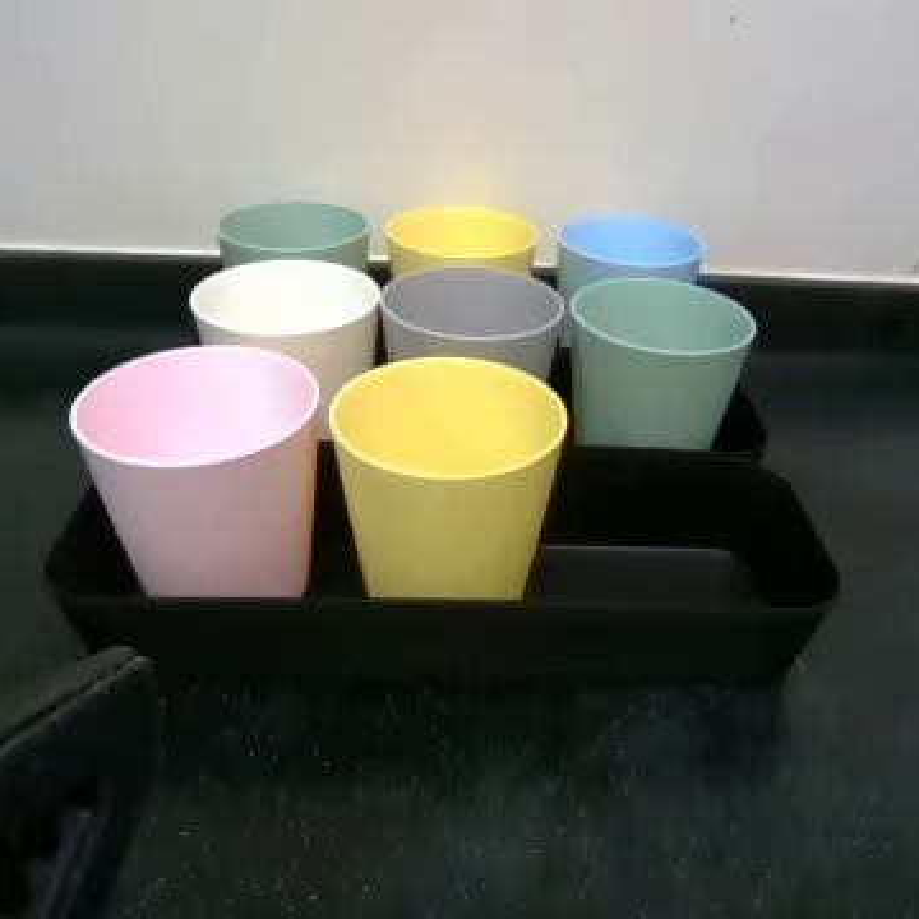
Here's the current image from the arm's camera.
| the green cup @ (631, 386) lateral side relative to the gripper | right |
| the pale pinkish cup @ (195, 419) offset from gripper (L/R) (centimeters) | left: 12 |
| forward reach from the gripper tips to the blue cup @ (608, 238) (centimeters) | 38 |
| side offset from the fingertips to the black tray @ (693, 506) (centimeters) | right: 6 |
| axial distance tip to the green cup @ (631, 386) (centimeters) | 25 |
